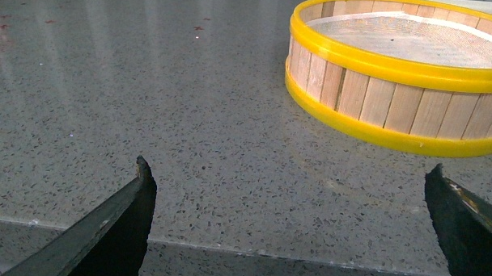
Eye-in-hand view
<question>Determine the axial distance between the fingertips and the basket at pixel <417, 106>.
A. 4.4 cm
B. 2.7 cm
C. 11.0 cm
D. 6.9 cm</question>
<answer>C.</answer>
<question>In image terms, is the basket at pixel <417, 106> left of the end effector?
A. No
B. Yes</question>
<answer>A.</answer>
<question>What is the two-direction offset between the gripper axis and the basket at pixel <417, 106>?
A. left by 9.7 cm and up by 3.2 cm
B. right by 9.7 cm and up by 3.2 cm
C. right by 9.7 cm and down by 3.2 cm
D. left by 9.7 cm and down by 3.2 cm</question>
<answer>C.</answer>
